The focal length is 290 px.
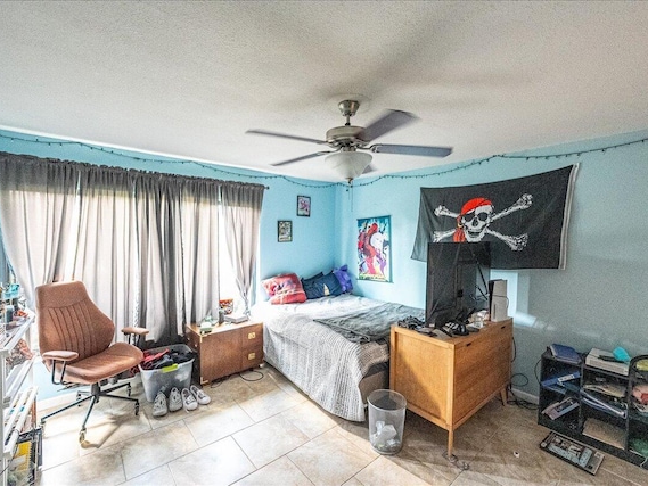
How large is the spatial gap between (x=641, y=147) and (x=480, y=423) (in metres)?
2.42

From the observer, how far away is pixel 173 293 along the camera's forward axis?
313cm

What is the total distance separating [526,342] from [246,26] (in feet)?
10.4

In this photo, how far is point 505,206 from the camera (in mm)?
2712

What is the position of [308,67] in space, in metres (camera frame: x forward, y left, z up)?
(1.39, 0.07, 0.82)

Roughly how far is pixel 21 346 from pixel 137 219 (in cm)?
128

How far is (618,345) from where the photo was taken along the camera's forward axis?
219 centimetres

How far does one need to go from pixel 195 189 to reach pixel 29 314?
1674 millimetres

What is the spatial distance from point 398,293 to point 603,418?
6.77 ft

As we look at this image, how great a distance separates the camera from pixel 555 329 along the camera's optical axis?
2499 millimetres

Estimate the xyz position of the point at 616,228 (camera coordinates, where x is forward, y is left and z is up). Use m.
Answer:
(2.20, -2.25, 0.11)

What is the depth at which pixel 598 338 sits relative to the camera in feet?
7.50

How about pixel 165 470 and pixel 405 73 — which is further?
pixel 165 470

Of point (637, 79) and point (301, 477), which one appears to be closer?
point (637, 79)

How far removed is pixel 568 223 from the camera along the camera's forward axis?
2409 millimetres

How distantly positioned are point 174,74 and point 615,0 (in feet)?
5.82

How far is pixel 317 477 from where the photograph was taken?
1.84 m

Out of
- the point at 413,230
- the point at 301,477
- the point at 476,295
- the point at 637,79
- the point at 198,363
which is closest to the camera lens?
the point at 637,79

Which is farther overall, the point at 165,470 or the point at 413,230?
the point at 413,230

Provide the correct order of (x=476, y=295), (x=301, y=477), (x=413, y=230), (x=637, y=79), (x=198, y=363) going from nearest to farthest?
(x=637, y=79), (x=301, y=477), (x=476, y=295), (x=198, y=363), (x=413, y=230)

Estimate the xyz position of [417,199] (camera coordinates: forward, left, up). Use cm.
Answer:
(352, -113, 52)

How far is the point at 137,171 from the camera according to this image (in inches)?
113

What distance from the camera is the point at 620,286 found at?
2191 mm
